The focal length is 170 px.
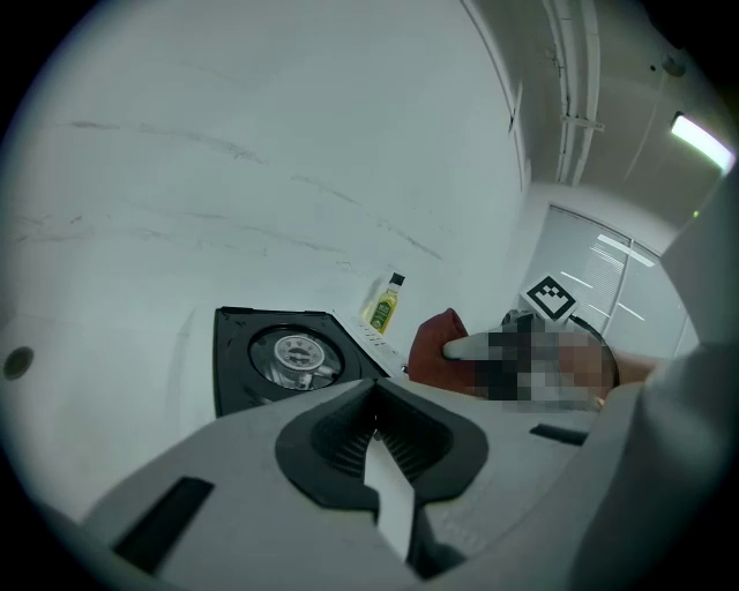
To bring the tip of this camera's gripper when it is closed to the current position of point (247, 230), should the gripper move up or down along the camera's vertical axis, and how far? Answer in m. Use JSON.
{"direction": "up", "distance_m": 0.157}

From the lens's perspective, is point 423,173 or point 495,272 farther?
point 495,272

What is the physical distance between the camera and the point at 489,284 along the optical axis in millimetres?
1576

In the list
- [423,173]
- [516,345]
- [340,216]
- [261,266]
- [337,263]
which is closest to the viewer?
[516,345]

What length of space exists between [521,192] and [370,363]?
214.3 centimetres

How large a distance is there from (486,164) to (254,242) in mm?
970

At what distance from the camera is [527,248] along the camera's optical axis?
160.5 centimetres

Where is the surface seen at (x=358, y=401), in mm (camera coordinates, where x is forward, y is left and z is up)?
(81, 7, -54)

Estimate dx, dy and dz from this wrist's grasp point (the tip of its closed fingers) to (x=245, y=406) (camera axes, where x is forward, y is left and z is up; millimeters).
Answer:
(11, 122, -48)

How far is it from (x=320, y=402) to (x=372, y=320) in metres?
0.412

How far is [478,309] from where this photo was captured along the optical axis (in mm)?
1712

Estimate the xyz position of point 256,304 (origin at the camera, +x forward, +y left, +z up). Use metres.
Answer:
(0.294, 0.216, -0.017)

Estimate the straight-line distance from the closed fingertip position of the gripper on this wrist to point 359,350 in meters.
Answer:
0.188

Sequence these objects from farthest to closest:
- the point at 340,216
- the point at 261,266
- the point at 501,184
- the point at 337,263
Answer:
the point at 501,184
the point at 337,263
the point at 340,216
the point at 261,266

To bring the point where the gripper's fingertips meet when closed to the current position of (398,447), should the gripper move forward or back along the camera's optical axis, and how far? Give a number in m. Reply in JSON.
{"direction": "back", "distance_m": 0.034}

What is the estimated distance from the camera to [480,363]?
209 mm

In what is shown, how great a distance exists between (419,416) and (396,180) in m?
0.450

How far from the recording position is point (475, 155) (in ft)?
1.732

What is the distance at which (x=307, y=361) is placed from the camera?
213 mm

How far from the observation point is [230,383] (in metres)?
0.133

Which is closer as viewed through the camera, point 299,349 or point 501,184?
point 299,349

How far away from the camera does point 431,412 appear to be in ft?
0.201

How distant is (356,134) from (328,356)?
0.400 metres

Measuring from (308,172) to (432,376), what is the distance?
37.6 cm

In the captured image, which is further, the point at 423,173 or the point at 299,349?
the point at 423,173

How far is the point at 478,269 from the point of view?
1100 mm

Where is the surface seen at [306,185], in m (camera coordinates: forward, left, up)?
(0.261, 0.112, 0.189)
